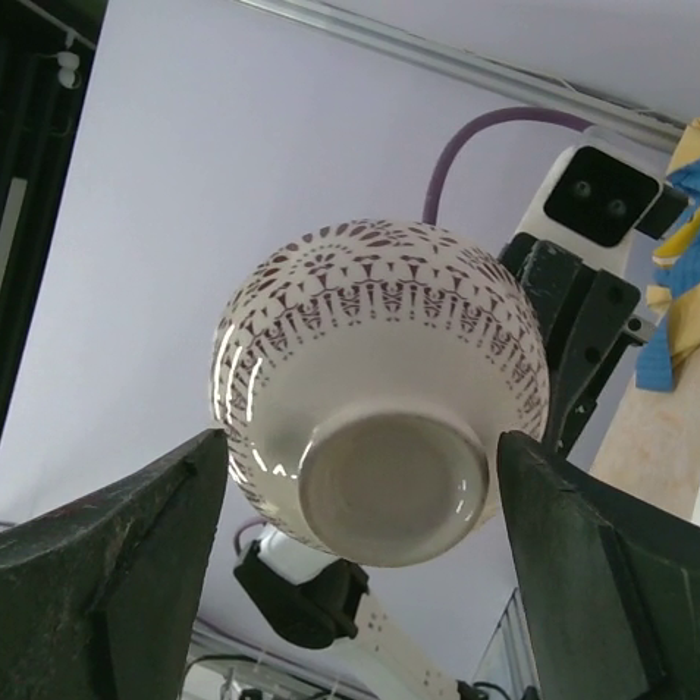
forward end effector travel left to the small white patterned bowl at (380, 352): 13 millimetres.
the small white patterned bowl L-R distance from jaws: Right by 4 millimetres.
